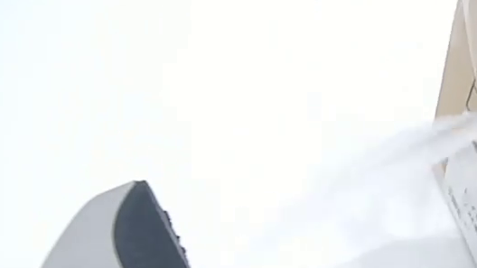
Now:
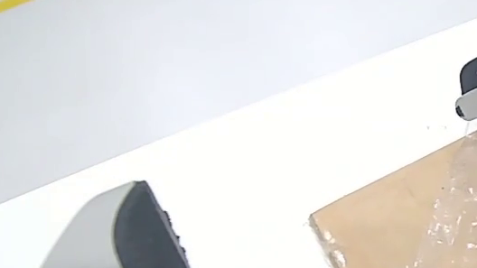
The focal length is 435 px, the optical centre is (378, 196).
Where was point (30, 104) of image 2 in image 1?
out of view
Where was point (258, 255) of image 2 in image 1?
[307, 90]
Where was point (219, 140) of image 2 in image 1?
out of view
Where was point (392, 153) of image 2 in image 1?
out of view
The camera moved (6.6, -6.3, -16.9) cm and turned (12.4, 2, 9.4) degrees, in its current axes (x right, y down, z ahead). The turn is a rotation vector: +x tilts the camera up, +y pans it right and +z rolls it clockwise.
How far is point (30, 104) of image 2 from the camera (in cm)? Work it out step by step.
In image 1: out of view, so can't triangulate
Depth by eye ≈ 144.9 cm
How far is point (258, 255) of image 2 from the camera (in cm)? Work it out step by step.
In image 1: (307, 90)
Lens distortion: small
Without the rotation = (307, 90) rotated by (-12.4, -2, -9.4) degrees = (285, 199)
Shift in y = 199 - 255 = -56 px
Pixels from centre = 199 - 196 = 3 px
Depth = (focal length × move down - pixels from centre × move ahead) / shift = (435 × (-6.3) - 3 × (-16.9)) / (-56) = (-2740.5 - (-50.7)) / (-56) = -2689.8 / (-56) = 48.0 cm
